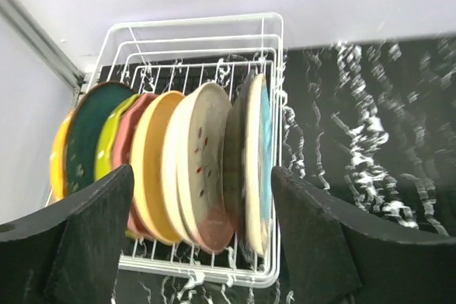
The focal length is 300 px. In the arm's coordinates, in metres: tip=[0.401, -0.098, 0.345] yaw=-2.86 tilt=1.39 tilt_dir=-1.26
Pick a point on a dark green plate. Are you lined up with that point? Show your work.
Dark green plate: at (97, 105)
Where the gripper would land if lowered straight down: (244, 262)
Gap right in the image ≈ -0.160 m
Gap up in the image ≈ 0.157 m
Image right, in the arm's axes = (cos(yaw), sin(yaw)) = (cos(-2.86), sin(-2.86)) = (-0.961, -0.278)
Image up, in the arm's axes = (-sin(yaw), cos(yaw)) = (0.278, -0.961)
Move = gap right * image right + gap up * image up = -0.160 * (-0.961, -0.278) + 0.157 * (0.278, -0.961) = (0.197, -0.106) m
New position = tip + move = (0.401, -0.098) + (0.197, -0.106) = (0.598, -0.204) m
Distance to move = sqrt(0.197^2 + (-0.106)^2) = 0.224 m
Lined up (within 0.02 m)? 0.224 >= 0.02, so no
